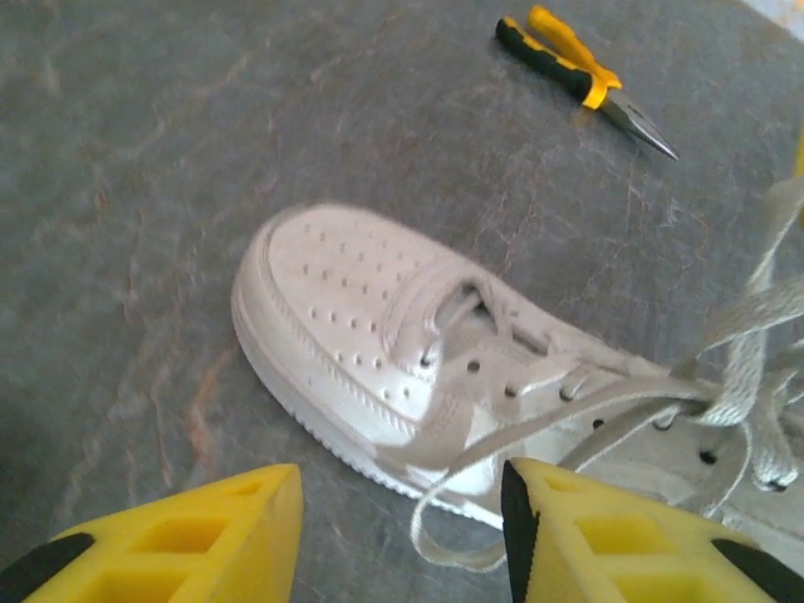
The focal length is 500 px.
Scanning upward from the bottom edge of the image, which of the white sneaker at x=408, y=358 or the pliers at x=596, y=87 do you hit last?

the pliers

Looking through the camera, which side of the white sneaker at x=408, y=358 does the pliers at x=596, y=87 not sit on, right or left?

left

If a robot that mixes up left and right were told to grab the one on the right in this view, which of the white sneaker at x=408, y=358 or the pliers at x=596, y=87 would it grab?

the white sneaker

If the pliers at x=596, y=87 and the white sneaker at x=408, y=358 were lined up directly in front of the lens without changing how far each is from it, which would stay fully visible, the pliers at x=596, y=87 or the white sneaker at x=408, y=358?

the white sneaker

